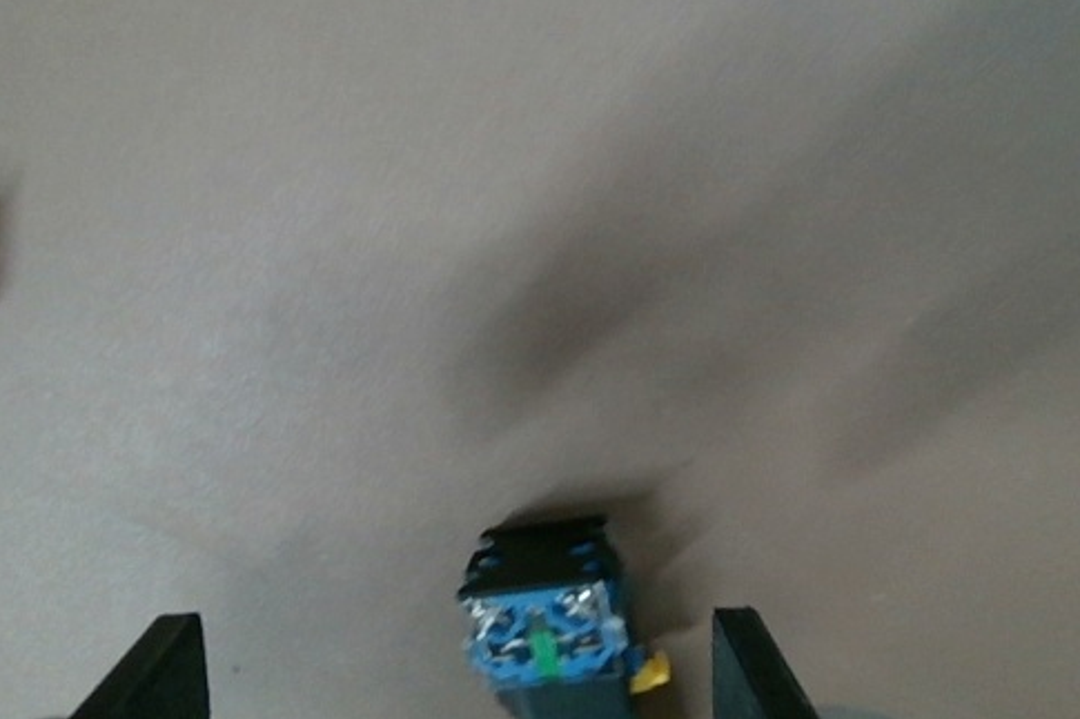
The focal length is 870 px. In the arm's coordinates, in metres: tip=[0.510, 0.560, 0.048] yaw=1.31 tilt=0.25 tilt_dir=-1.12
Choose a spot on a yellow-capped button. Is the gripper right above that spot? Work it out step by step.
Yellow-capped button: pixel (560, 657)
Where the gripper would land: (512, 496)
Offset right in the image: about 0.016 m
Offset up in the image: about -0.025 m
Image right, in the arm's axes = (cos(yaw), sin(yaw)) = (cos(1.31), sin(1.31)) = (0.258, 0.966)
Image up, in the arm's axes = (-sin(yaw), cos(yaw)) = (-0.966, 0.258)
Move = offset right * image right + offset up * image up = 0.016 * (0.258, 0.966) + (-0.025) * (-0.966, 0.258) = (0.028, 0.009) m
New position = tip + move = (0.510, 0.560) + (0.028, 0.009) = (0.538, 0.569) m
Length of the move = sqrt(0.028^2 + 0.009^2) = 0.029 m
Lined up (within 0.02 m)? 0.029 >= 0.02, so no
